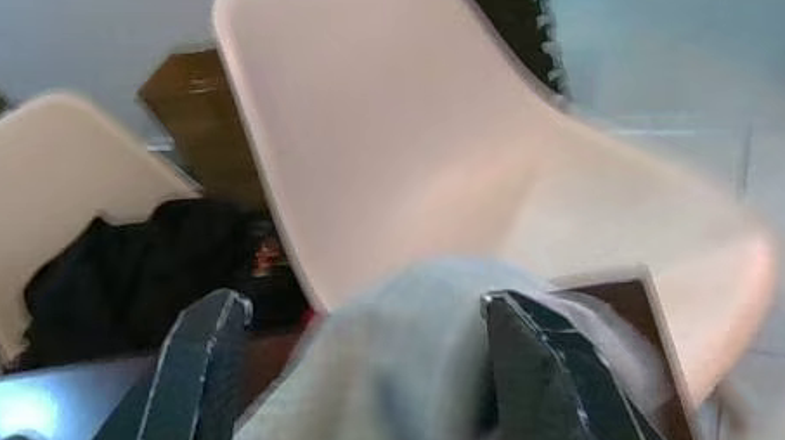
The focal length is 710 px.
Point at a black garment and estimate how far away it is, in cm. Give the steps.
Location: (115, 290)
Edges: (24, 297), (276, 256)
Apparent size = sqrt((276 - 24)^2 + (297 - 256)^2) = 255 px
Real size: about 31.4 cm
Depth = focal length * real size / apparent size = 710 * 31.4 / 255 = 87.4 cm
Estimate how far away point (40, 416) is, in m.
0.463
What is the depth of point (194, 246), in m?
0.877
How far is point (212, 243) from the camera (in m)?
0.883
